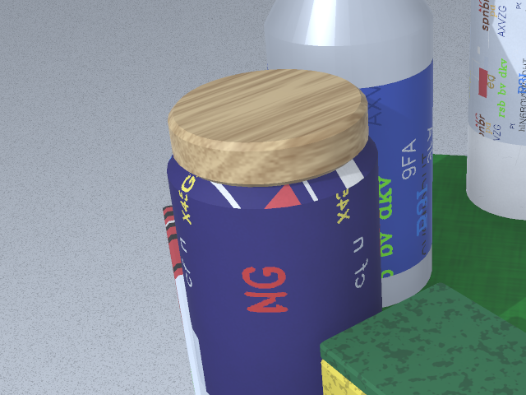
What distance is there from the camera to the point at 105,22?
10.132 ft

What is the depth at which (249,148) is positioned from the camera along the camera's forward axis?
0.25 metres

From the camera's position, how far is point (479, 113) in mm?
409

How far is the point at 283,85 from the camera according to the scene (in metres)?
0.29

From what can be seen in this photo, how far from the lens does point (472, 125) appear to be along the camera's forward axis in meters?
0.42

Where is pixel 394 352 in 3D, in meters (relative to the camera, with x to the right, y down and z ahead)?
(0.042, 0.050, 0.274)

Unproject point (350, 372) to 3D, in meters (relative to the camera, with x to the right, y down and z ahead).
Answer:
(0.028, 0.055, 0.269)

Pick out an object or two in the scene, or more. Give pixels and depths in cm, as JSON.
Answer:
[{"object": "jar", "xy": [274, 225], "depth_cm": 26.2}]

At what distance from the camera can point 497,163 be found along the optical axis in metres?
0.41

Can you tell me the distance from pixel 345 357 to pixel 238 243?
51 millimetres

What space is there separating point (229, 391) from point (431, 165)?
127mm

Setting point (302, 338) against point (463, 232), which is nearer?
point (302, 338)

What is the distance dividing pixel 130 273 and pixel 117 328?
0.554 ft

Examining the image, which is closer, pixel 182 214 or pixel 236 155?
pixel 236 155

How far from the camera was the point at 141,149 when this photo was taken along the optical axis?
6.848 ft

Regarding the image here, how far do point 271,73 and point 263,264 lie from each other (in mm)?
74

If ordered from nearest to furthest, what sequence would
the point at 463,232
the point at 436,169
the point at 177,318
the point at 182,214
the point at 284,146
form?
the point at 284,146 < the point at 182,214 < the point at 463,232 < the point at 436,169 < the point at 177,318

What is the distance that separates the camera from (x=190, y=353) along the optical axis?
35.1 cm
